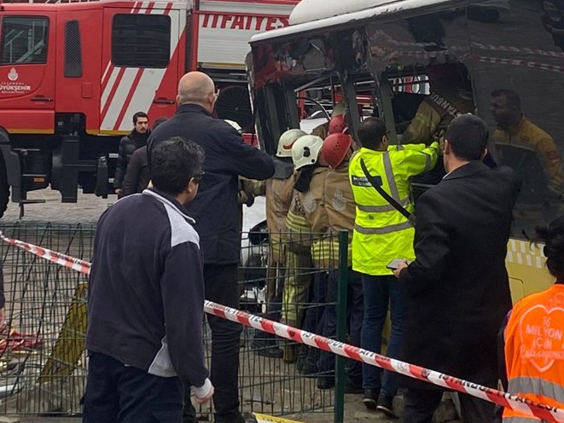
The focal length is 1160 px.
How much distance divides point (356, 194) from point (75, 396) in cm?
214

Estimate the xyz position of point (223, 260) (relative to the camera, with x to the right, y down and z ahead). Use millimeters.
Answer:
(-307, 260, 6191)

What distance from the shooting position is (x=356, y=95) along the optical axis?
8.45m

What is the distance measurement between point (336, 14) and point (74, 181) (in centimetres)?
824

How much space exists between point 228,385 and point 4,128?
11010mm

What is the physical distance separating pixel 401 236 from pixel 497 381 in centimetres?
196

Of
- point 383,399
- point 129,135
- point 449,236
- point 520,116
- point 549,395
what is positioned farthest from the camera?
point 129,135

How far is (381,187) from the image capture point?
284 inches

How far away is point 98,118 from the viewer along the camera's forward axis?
16.7m

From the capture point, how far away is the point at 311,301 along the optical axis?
784 cm

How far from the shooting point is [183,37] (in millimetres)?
16685

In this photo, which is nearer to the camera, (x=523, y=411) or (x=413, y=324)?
(x=523, y=411)

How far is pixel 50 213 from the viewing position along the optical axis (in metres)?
19.6

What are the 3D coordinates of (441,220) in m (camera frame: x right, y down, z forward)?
(0.70, 0.04, 5.12)

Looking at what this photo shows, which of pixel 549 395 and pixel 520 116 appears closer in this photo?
pixel 549 395

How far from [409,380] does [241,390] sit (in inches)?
93.1

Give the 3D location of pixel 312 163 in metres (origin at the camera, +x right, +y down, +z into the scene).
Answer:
(0.22, -0.35, 8.45)

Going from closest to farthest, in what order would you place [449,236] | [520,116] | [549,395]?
[549,395]
[449,236]
[520,116]

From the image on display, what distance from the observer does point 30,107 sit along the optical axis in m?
16.5

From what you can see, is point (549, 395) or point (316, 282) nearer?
point (549, 395)

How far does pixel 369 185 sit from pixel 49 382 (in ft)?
7.50

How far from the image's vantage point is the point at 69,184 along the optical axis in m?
16.7

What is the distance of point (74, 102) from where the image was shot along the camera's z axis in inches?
652
